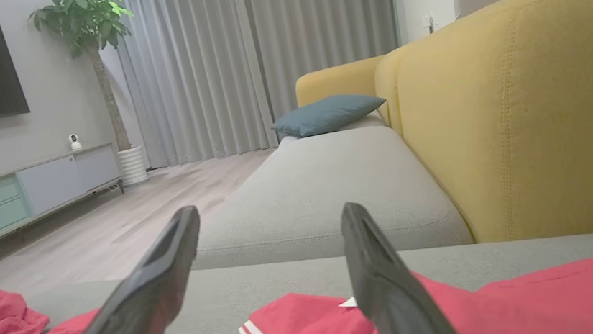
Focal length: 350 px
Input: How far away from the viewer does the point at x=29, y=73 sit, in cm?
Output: 278.7
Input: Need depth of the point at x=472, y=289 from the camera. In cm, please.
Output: 35.1
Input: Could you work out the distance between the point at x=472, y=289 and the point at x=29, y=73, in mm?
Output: 3533
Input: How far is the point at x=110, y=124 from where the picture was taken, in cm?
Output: 365.6
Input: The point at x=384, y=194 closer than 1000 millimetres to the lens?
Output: Yep.
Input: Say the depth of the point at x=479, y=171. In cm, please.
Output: 60.7
